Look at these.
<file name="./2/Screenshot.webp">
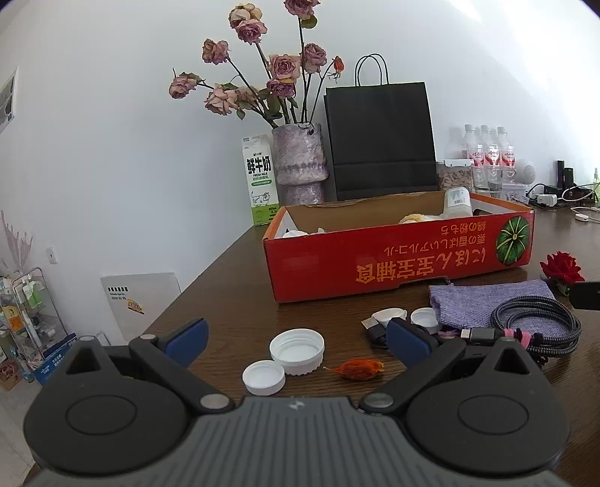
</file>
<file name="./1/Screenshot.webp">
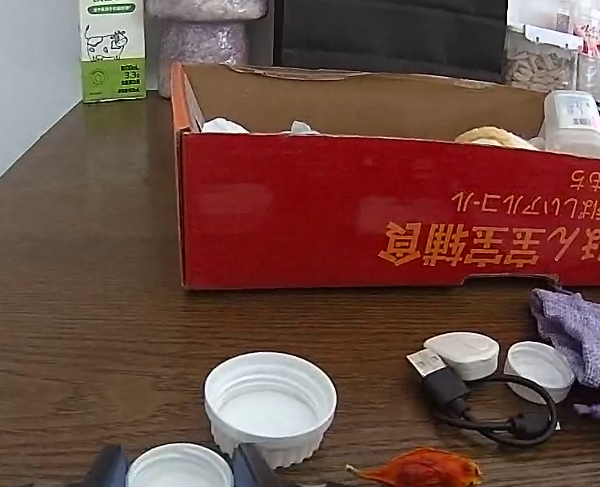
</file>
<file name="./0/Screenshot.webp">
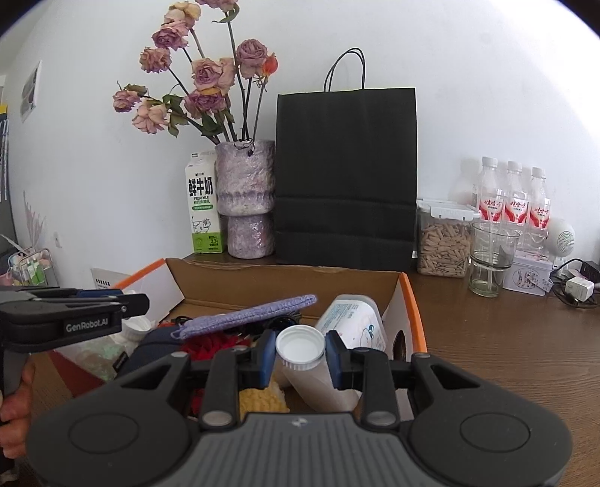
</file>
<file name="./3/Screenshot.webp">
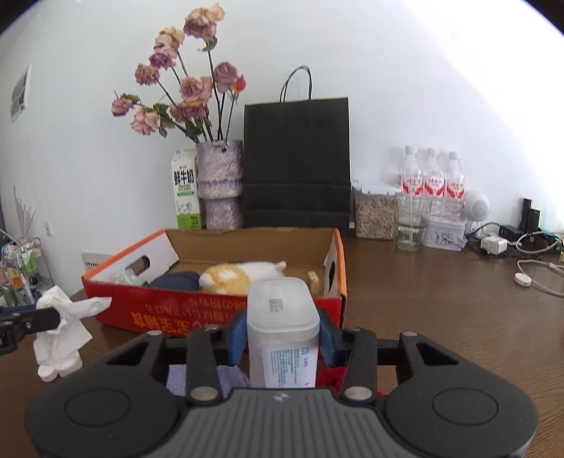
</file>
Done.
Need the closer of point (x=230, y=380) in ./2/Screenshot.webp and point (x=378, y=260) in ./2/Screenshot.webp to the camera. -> The closer one is point (x=230, y=380) in ./2/Screenshot.webp.
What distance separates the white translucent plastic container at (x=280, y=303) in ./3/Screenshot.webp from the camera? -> About 13.0 cm.
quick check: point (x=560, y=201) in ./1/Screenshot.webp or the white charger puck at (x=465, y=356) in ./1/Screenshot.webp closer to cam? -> The white charger puck at (x=465, y=356) in ./1/Screenshot.webp is nearer the lens.
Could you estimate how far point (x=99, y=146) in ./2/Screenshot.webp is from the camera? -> It's about 81.6 cm away.
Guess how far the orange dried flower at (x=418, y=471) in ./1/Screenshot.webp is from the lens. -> That's 16.3 cm.
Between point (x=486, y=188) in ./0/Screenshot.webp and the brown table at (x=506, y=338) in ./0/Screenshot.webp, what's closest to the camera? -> The brown table at (x=506, y=338) in ./0/Screenshot.webp.
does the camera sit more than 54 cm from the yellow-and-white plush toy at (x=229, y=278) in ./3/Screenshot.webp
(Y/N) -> N.
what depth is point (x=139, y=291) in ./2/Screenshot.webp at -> Point (x=139, y=291) in ./2/Screenshot.webp sits about 98.3 cm away.
